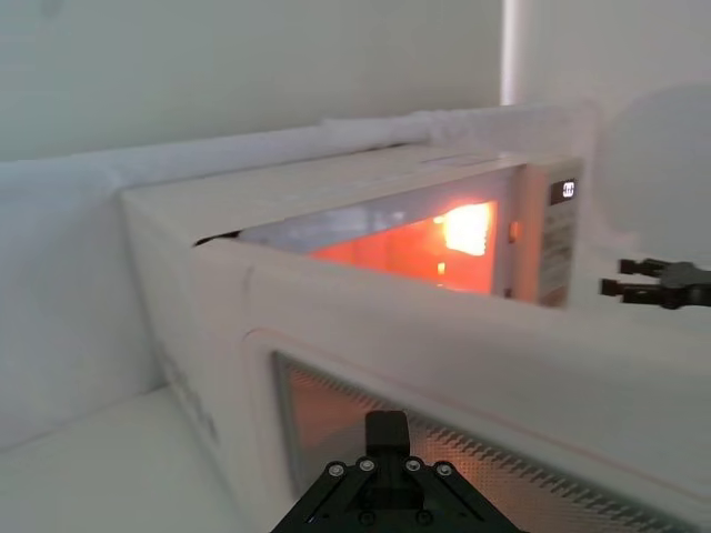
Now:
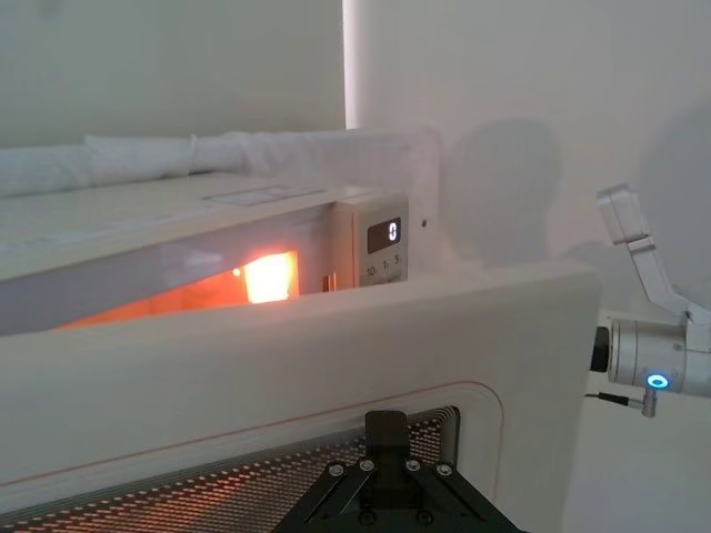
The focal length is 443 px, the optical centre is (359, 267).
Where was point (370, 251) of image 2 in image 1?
[551, 203]
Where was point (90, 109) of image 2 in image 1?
[314, 98]
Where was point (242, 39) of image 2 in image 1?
[420, 28]
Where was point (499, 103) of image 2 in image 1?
[672, 67]
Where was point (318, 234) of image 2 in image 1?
[511, 189]
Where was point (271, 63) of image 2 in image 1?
[442, 47]
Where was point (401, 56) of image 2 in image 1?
[564, 27]
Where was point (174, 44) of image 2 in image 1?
[370, 40]
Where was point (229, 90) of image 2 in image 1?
[408, 74]
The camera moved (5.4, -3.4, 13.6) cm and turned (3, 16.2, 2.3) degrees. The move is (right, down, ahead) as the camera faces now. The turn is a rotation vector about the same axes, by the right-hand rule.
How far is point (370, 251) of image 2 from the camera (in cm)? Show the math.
In image 1: (551, 203)
Lens distortion: small
With the camera's turn undone = (551, 203) rotated by (-3, -16.2, -2.3) degrees = (413, 226)
Disparity in x = 413 − 370 = 43 px
Pixels from centre = 413 − 359 = 54 px
Depth = (focal length × move right − pixels from centre × move ahead) ÷ disparity = (443 × 5.4 − 54 × 13.6) ÷ 43 = (2392.2 − 734.4) ÷ 43 = 1657.8 ÷ 43 = 38.6 cm
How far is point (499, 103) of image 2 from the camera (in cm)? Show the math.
In image 1: (672, 67)
Lens distortion: small
With the camera's turn undone = (672, 67) rotated by (-3, -16.2, -2.3) degrees = (502, 110)
Disparity in y = 110 − 103 = 7 px, too small to triangulate
Depth ≈ 94.5 cm
